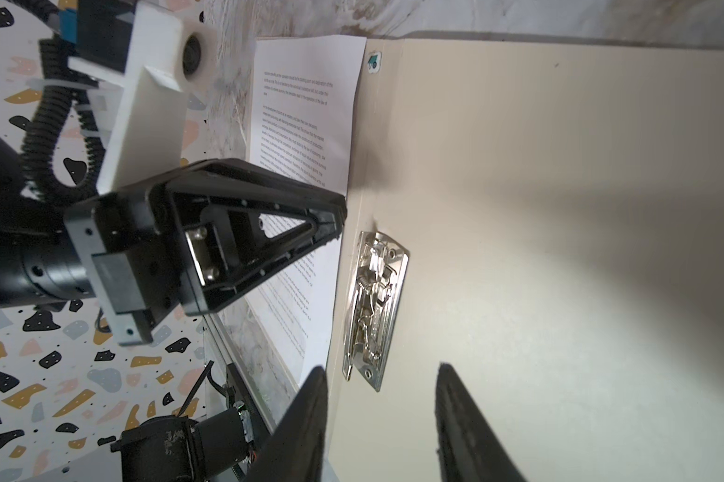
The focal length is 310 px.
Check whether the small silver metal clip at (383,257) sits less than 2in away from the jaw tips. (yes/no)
no
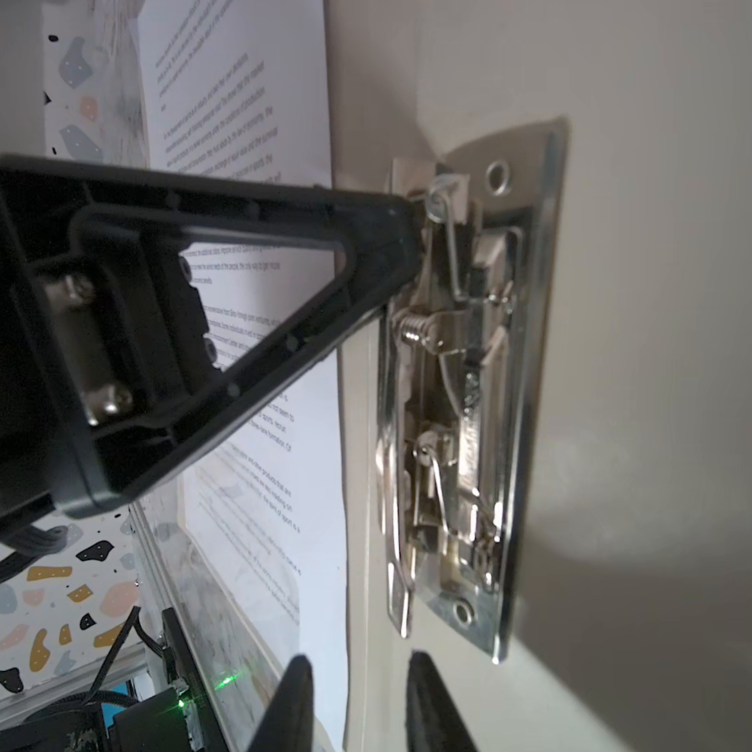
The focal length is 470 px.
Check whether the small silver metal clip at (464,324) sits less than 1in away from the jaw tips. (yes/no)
no
